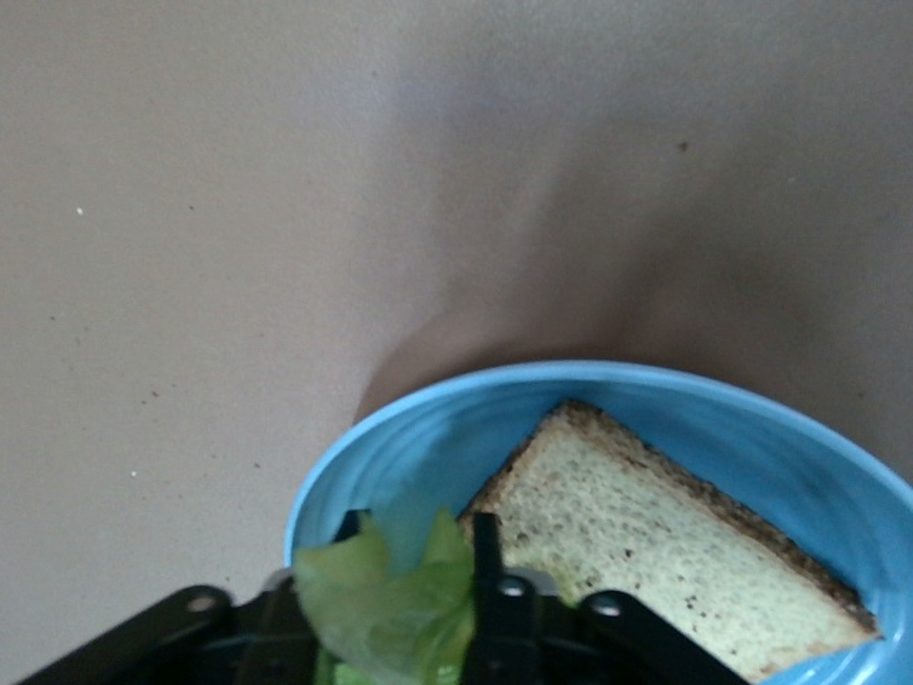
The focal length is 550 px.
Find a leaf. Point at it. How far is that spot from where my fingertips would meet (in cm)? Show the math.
Where the fingertips would meet: at (423, 545), depth ≈ 16.4 cm
Leaf: at (393, 598), depth ≈ 11.8 cm
Forward = object depth − fingertip depth = 11.8 − 16.4 = -4.6 cm
Right of the fingertips ≈ -0.4 cm
Down from the fingertips ≈ -0.5 cm
Total distance = √(forward² + right² + down²) = √((-4.6)² + (-0.4)² + (-0.5)²) = 4.6 cm
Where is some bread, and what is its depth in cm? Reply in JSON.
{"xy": [641, 544], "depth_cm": 15.7}
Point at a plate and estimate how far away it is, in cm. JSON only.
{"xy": [428, 413], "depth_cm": 16.2}
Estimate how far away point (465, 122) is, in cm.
13.2
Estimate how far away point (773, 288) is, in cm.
13.2
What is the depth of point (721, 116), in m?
0.119
